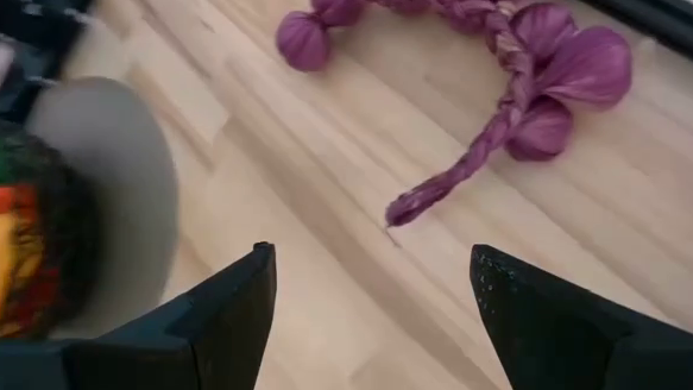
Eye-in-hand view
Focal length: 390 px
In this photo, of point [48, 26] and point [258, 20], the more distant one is point [48, 26].
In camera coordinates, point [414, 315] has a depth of 31.1 cm.
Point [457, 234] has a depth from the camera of 30.3 cm.
